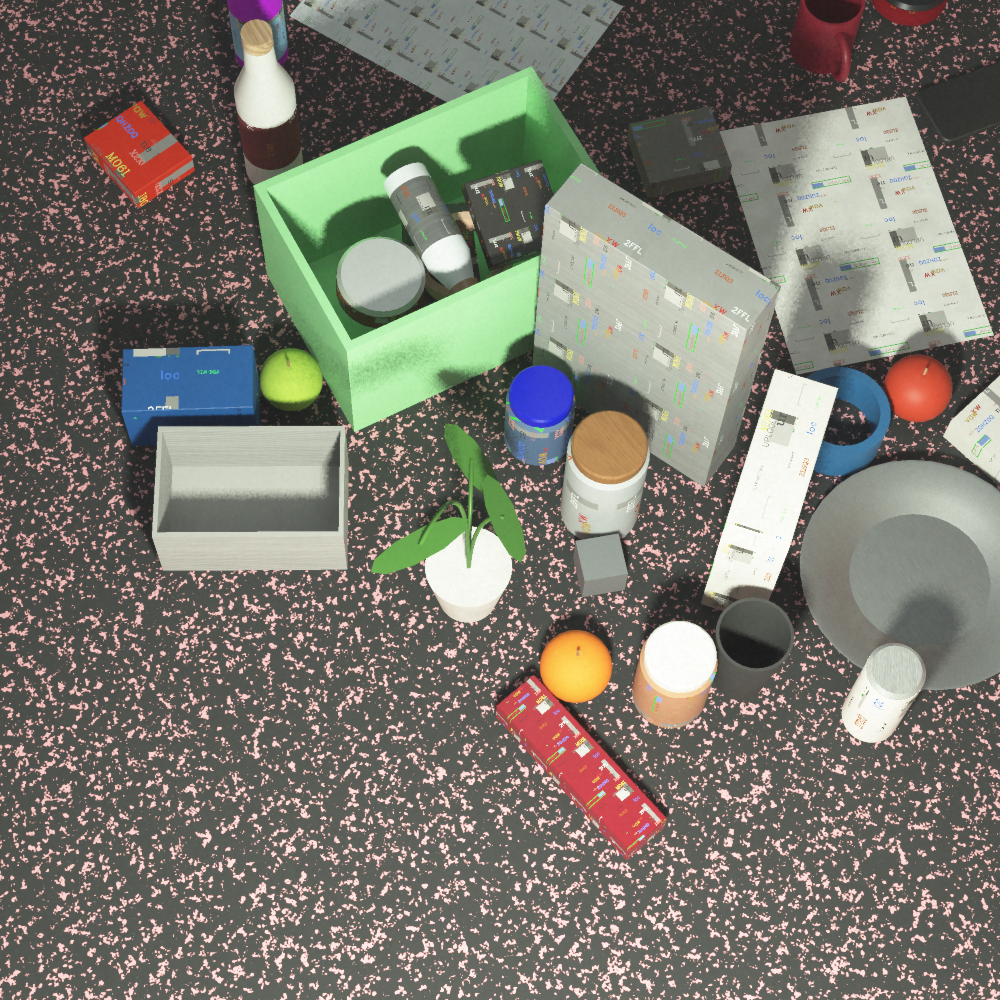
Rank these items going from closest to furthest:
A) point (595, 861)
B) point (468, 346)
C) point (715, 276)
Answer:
point (715, 276) → point (595, 861) → point (468, 346)

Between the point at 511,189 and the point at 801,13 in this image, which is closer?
the point at 511,189

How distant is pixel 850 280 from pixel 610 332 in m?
0.358

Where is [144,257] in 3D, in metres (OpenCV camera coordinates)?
(-0.365, -0.249, 2.154)

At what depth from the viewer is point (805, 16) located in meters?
2.201

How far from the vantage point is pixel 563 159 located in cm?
206.3

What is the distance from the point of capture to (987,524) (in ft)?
6.700

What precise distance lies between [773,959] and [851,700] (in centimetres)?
24.4

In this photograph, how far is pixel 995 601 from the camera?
6.611 ft

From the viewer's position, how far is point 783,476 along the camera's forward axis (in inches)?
72.97

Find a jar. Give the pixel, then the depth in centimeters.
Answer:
[604, 475], 189.8 centimeters

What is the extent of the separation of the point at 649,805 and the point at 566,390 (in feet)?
1.308

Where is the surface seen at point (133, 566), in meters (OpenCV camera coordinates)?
(-0.352, 0.064, 2.016)

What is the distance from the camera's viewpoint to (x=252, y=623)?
1.995 metres

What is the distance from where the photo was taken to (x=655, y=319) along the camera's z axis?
1.853 m

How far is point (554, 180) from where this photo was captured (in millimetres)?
2118

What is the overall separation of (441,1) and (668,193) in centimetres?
34.1
